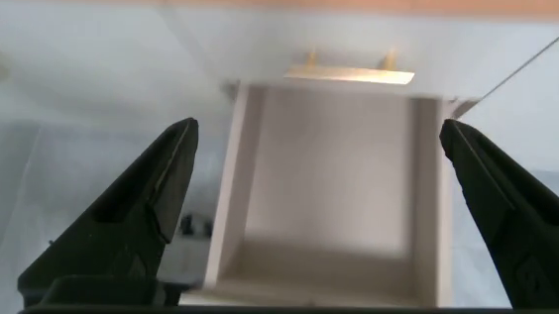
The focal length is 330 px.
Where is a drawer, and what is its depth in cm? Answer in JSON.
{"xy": [333, 226], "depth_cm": 62.5}
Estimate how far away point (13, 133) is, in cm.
101.7
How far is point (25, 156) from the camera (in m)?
1.065
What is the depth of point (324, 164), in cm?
65.2
